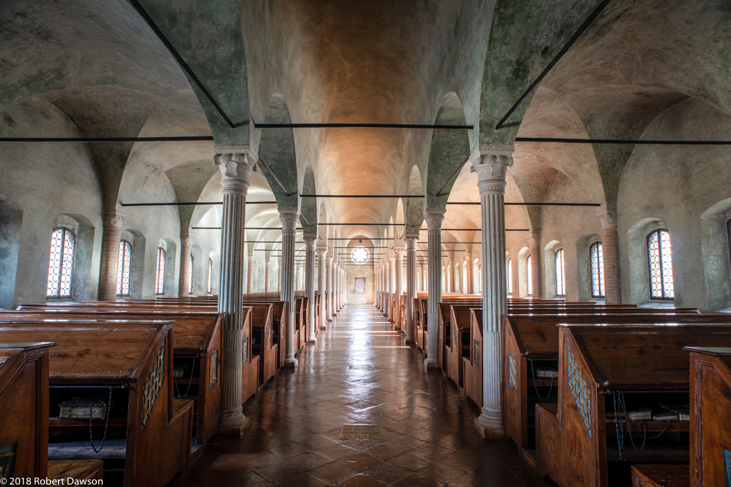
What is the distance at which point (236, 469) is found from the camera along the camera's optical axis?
354cm

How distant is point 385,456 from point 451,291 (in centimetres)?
2563

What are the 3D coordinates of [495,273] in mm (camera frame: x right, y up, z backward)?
(1559, -354, -4754)

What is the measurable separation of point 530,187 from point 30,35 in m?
13.9

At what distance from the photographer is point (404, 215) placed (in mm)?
12289

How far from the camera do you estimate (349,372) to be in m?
7.30

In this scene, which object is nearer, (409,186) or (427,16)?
(427,16)

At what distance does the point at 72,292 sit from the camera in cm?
1045

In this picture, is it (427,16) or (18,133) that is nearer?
(427,16)

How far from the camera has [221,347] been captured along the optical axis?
4551 mm

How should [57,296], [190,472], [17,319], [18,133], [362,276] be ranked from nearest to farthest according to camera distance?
[190,472]
[17,319]
[18,133]
[57,296]
[362,276]

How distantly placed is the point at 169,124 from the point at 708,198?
12.2 meters

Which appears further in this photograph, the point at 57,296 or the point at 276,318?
the point at 57,296

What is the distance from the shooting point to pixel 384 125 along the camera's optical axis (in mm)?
5605

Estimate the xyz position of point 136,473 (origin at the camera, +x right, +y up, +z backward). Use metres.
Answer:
(-1.55, -1.56, -2.69)

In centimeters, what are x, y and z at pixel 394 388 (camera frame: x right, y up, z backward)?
(46, -230, -631)

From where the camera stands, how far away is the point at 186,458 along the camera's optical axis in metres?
3.53

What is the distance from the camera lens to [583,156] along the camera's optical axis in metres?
10.3

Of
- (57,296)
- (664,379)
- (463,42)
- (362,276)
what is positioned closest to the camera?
(664,379)

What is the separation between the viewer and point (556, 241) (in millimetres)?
14906

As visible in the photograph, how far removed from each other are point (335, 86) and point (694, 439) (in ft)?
30.0

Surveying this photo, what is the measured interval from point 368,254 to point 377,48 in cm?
2813

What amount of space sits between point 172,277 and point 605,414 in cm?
1578
